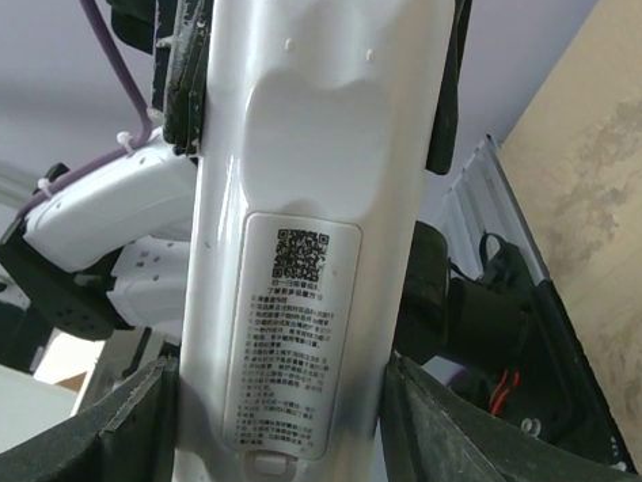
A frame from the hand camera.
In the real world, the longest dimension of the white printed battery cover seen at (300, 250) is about 5.0 cm.
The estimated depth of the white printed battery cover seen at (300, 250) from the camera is 11.9 cm.
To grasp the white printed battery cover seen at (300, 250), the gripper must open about 2.3 cm.
